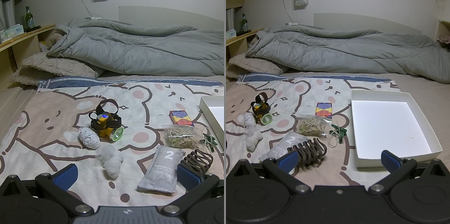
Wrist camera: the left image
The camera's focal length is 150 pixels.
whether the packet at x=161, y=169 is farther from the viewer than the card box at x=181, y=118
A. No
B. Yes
A
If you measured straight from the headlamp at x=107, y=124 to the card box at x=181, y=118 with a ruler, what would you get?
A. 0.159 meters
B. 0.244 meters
B
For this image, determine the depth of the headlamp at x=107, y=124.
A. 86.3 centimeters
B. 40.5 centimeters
B
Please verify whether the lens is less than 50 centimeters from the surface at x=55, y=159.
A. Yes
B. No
A
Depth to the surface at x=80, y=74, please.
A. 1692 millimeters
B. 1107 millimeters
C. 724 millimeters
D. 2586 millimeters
C
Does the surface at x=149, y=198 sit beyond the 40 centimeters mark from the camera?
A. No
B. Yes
A
